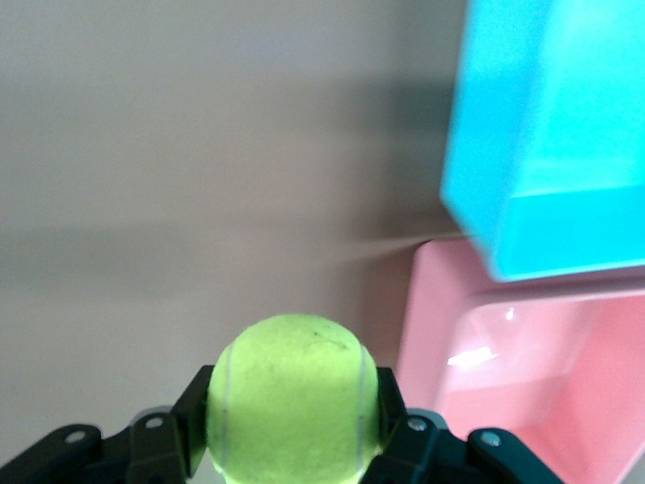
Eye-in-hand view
- depth of pixel [372, 345]: 384 mm.
- depth of pixel [317, 288]: 336 mm.
- depth of pixel [616, 310]: 416 mm.
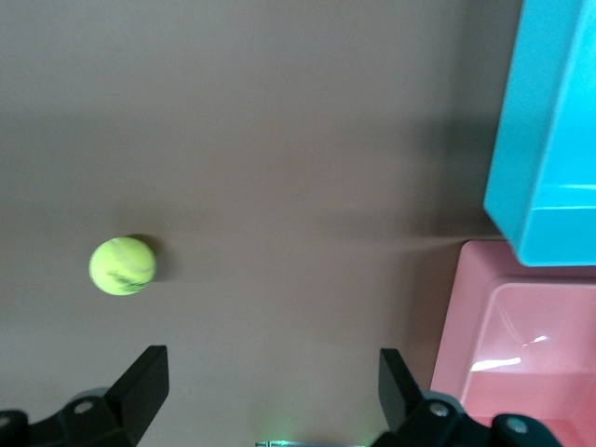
- depth of pixel [166, 289]: 468 mm.
- depth of pixel [111, 89]: 365 mm.
- depth of pixel [283, 188]: 403 mm.
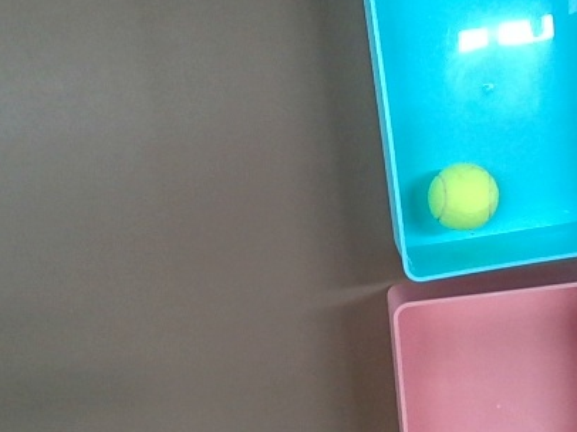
- depth of pixel [33, 179]: 583 mm.
- depth of pixel [289, 373]: 604 mm.
- depth of pixel [235, 419]: 613 mm.
